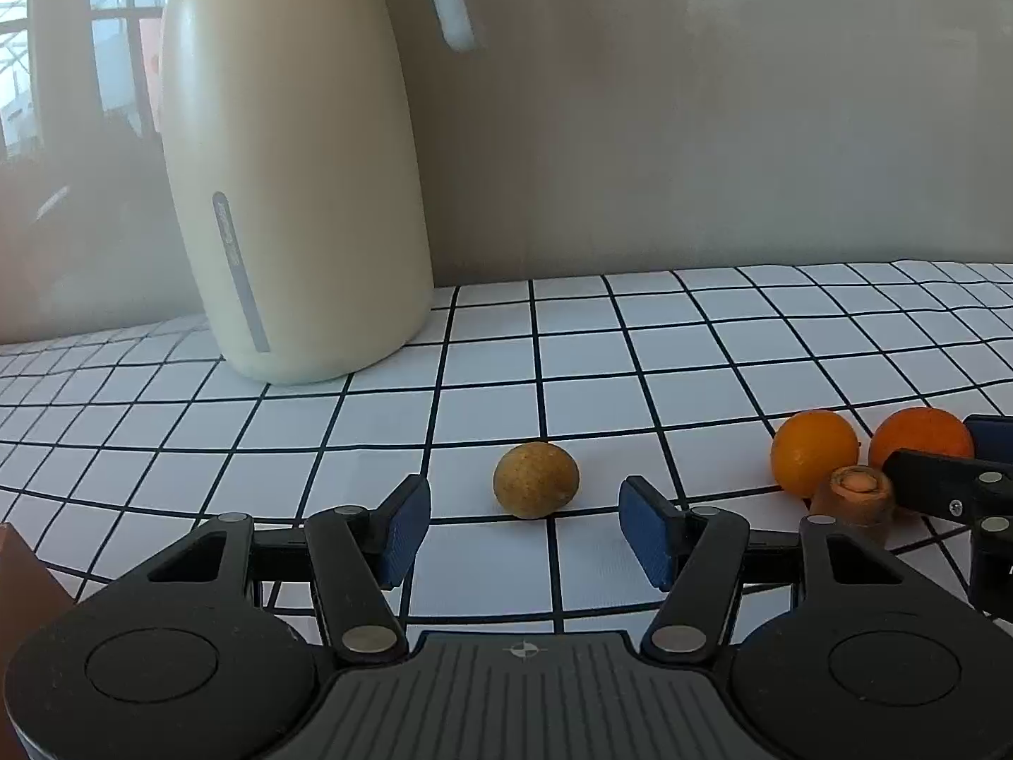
Is the tall cream thermos jug at pixel 284,103 down or up from the small brown round fruit at pixel 534,476 as it appears in the image? up
To put the tall cream thermos jug at pixel 284,103 where the small brown round fruit at pixel 534,476 is, should it go right or left in the photo? right
